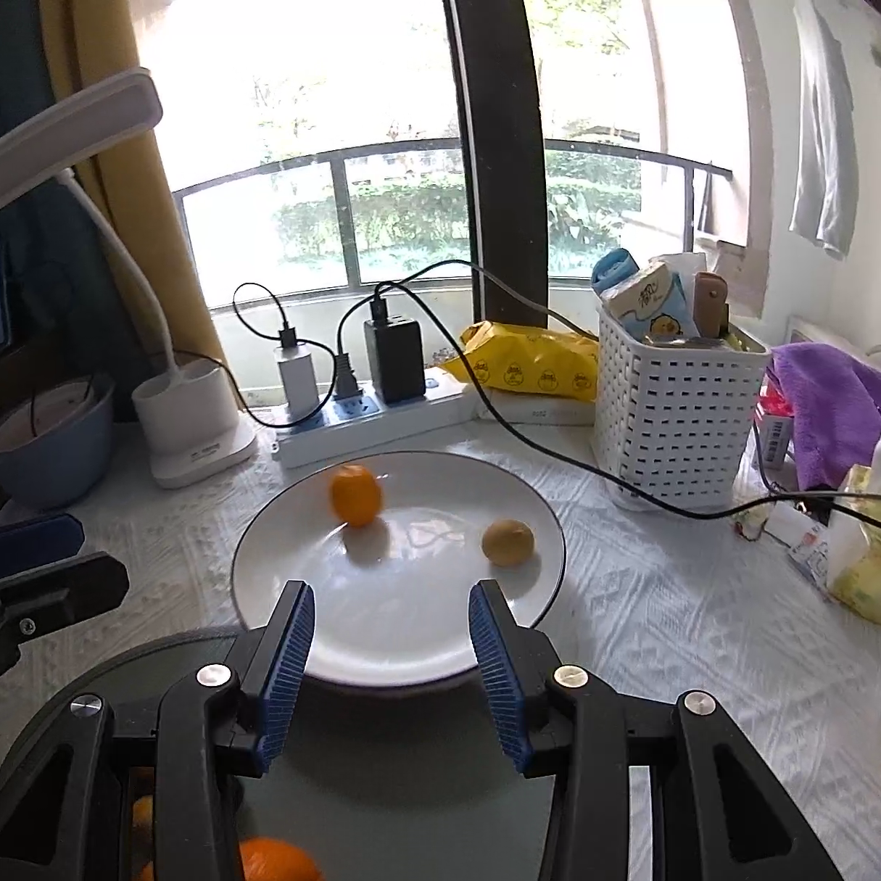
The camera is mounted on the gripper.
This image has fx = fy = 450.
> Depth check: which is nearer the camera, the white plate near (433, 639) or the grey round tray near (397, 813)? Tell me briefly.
Closer: the grey round tray
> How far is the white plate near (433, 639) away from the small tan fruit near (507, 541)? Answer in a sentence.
My estimate is 6.4 cm.
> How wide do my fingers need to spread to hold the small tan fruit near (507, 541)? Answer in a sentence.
I'd put it at 2.9 cm.
